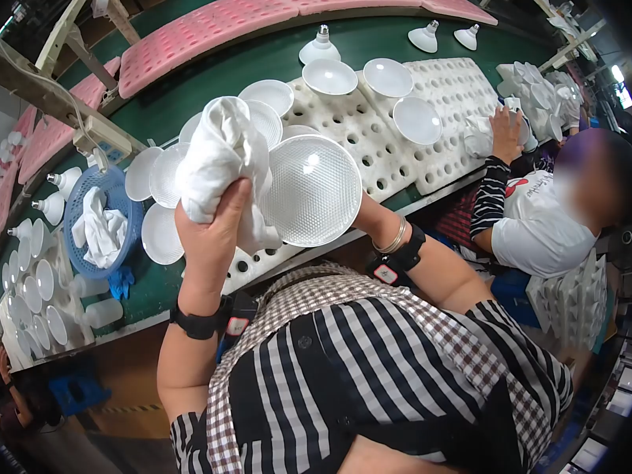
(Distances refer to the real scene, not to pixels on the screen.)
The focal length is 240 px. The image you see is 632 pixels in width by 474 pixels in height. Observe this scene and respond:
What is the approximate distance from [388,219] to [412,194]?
28.2 centimetres

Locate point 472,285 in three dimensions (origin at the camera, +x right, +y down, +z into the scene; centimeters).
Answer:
(22.5, 6.9, 29.1)

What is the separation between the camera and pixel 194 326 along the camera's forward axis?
234 mm

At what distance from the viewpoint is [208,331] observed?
25.2 cm

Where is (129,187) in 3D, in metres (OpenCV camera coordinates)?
(-0.375, -0.101, 0.375)

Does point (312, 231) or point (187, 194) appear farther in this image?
point (312, 231)

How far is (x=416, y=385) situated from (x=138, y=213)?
0.60 m

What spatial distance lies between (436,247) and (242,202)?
0.903 feet

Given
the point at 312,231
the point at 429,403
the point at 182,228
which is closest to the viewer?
the point at 429,403

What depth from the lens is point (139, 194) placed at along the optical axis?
0.38 metres

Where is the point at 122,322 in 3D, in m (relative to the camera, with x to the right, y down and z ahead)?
(-0.510, 0.230, 0.463)

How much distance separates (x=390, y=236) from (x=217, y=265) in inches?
9.05

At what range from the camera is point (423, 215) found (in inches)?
32.30

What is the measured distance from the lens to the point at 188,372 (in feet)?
0.76

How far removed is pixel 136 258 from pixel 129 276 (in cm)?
5.1

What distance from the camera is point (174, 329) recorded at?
0.782 ft

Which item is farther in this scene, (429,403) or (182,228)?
(182,228)

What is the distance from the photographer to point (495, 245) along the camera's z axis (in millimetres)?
462

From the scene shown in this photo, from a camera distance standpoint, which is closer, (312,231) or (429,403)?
(429,403)

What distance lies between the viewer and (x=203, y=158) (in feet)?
0.55

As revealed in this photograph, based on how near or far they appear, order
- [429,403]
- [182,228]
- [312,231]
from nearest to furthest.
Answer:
1. [429,403]
2. [182,228]
3. [312,231]

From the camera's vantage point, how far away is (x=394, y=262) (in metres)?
0.36

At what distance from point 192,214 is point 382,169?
0.44 metres
